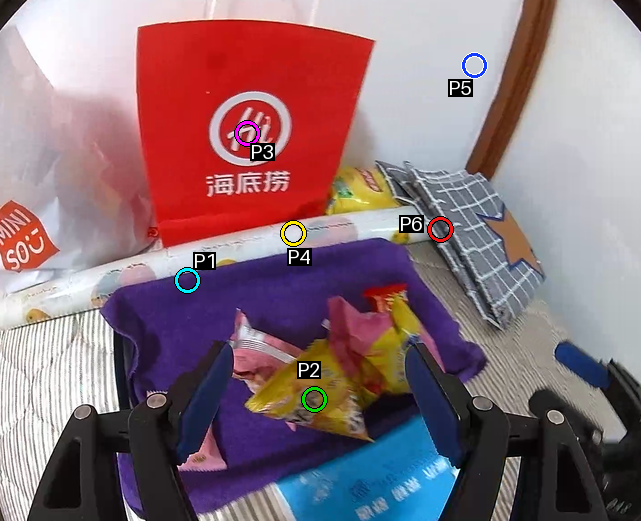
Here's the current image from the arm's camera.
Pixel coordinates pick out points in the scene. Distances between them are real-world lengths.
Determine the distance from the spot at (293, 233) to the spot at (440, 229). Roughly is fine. ~9 inches
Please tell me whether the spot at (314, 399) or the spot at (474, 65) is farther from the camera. the spot at (474, 65)
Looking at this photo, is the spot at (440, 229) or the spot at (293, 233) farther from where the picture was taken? the spot at (440, 229)
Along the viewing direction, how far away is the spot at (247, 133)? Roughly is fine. ~10 inches
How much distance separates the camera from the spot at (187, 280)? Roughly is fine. ~10 inches
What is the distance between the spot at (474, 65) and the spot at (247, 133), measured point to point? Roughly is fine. ~20 inches
